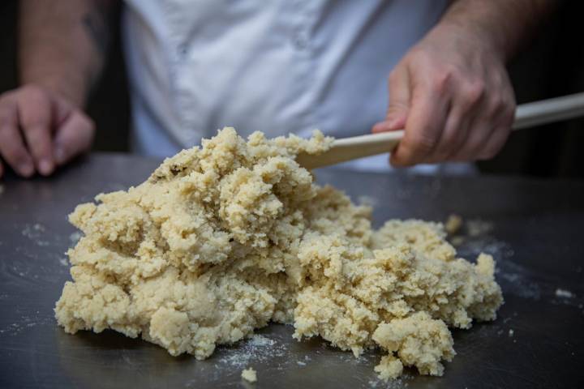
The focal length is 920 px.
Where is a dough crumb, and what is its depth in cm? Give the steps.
Pixel: (266, 260)
Opposite edges: (71, 237), (500, 292)
Size in pixels = sqrt((500 - 71)**2 + (292 - 237)**2) = 433 px
Real size ~ 39.0 cm
Depth = focal length * real size / size in pixels = 920 * 39.0 / 433 = 82.9 cm
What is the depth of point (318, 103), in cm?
122.5
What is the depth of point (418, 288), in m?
0.831
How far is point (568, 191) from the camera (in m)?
1.179
